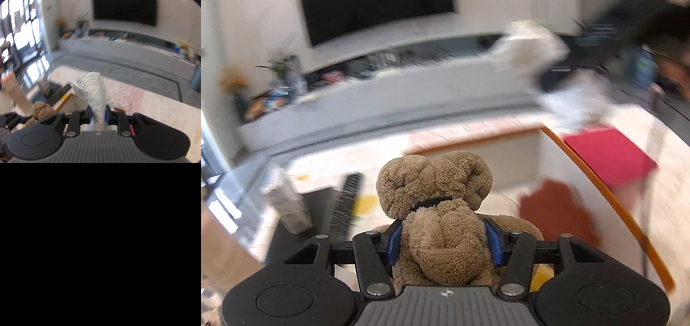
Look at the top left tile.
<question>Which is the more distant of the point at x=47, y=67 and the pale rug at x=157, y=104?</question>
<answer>the point at x=47, y=67</answer>
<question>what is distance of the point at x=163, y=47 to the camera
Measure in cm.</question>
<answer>132.8 cm</answer>
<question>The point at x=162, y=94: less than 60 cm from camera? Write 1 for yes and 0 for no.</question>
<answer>0</answer>
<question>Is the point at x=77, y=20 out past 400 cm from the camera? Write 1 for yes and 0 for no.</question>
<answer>0</answer>
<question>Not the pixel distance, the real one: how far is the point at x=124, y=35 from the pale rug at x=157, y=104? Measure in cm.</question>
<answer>151.6 cm</answer>
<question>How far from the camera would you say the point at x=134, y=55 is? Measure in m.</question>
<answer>1.487 m</answer>
